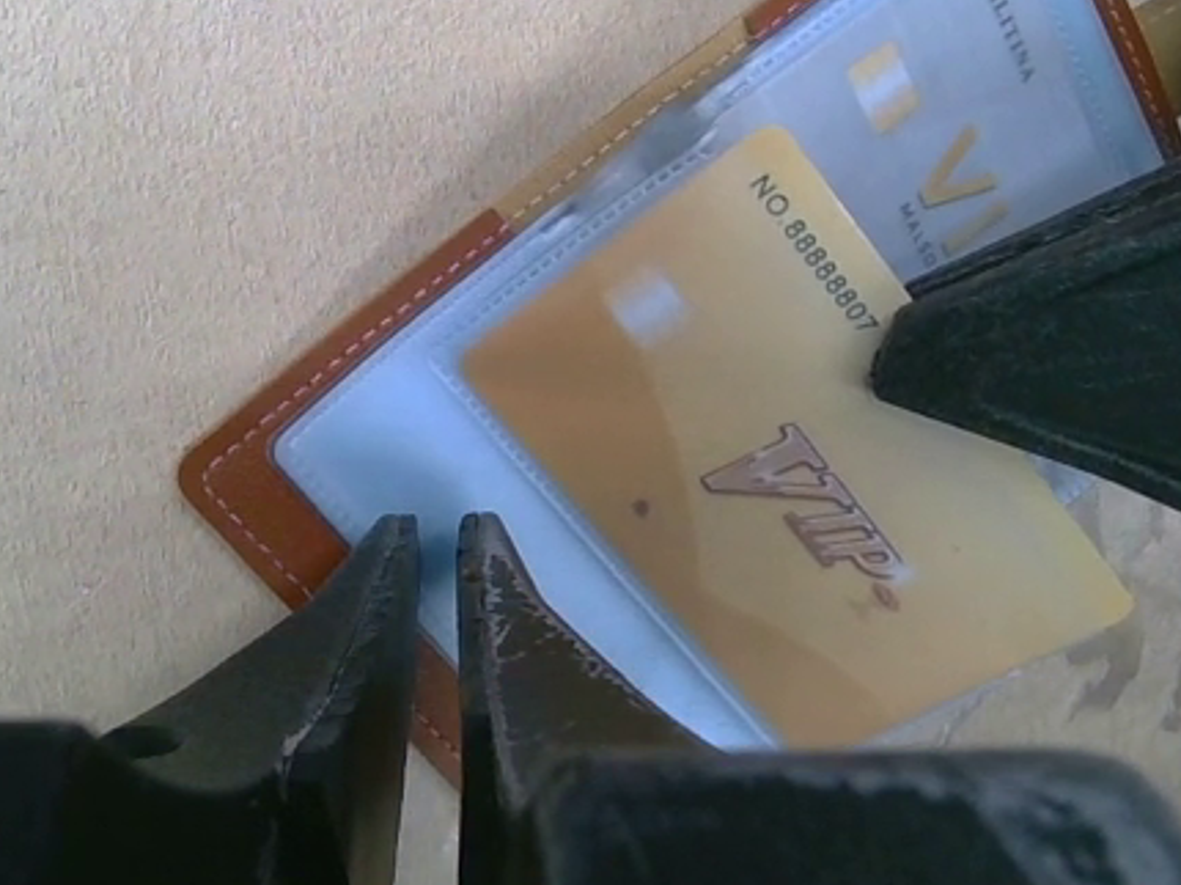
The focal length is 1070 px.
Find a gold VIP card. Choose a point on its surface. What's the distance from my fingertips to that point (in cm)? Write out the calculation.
Where the fingertips would meet: pixel (435, 538), depth ~ 14.8 cm
Gold VIP card: pixel (861, 556), depth ~ 15.0 cm
Forward = object depth - fingertip depth = 15.0 - 14.8 = 0.2 cm
Right of the fingertips ~ 6.0 cm
Down from the fingertips ~ 0.3 cm
Straight-line distance = sqrt(forward**2 + right**2 + down**2) = sqrt(0.2**2 + 6.0**2 + 0.3**2) = 6.0 cm
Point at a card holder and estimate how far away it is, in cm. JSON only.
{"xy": [959, 48], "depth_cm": 15.3}
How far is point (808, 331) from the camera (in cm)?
14.0
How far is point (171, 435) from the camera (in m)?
0.14
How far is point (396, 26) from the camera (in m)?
0.15
